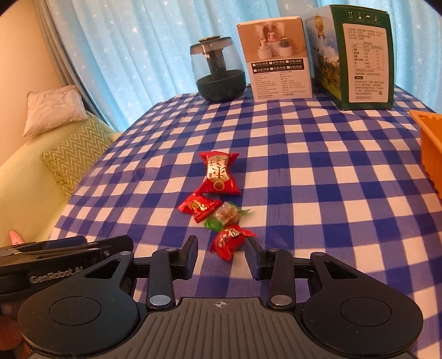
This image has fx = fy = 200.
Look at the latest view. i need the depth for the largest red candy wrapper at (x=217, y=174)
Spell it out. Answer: nine inches
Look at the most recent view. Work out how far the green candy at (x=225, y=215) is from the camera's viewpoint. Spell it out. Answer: eight inches
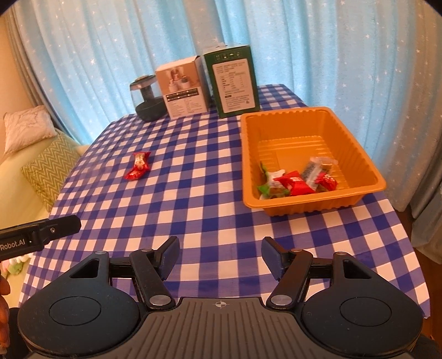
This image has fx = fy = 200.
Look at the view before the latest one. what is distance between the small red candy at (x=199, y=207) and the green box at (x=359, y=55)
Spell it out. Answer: fourteen inches
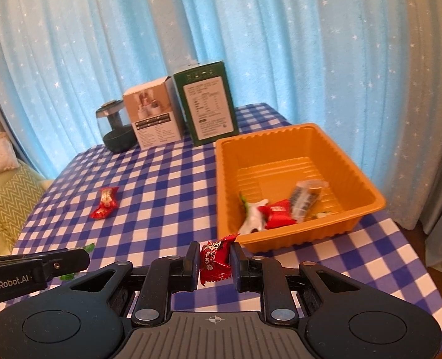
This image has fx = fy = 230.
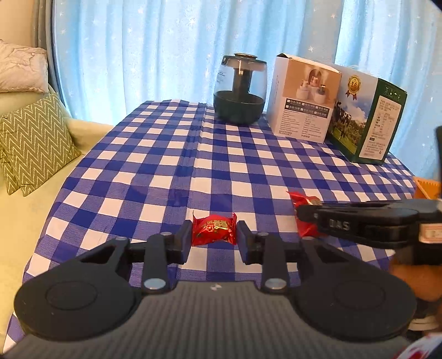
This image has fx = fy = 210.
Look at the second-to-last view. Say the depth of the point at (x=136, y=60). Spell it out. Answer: thirty-two inches
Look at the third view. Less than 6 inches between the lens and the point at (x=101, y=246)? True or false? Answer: false
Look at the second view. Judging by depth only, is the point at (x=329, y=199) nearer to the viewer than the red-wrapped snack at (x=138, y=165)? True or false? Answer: true
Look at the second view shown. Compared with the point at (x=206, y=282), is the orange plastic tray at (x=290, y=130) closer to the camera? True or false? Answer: false
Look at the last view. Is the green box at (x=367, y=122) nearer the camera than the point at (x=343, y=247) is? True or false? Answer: false
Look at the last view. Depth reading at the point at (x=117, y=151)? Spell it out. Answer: thirteen inches
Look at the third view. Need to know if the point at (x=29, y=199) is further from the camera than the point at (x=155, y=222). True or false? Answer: true
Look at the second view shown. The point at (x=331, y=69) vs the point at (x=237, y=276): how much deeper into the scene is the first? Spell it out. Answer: fifteen inches
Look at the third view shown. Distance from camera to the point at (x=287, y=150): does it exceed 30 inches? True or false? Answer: false
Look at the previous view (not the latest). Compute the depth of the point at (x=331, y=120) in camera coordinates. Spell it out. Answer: thirty-three inches
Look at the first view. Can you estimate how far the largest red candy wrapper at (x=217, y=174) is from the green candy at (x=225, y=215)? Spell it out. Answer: two inches
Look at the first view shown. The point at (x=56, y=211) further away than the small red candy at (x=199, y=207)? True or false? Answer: true
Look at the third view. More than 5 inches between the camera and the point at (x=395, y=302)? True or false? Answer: false
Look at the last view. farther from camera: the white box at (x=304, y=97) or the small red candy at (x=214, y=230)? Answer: the white box
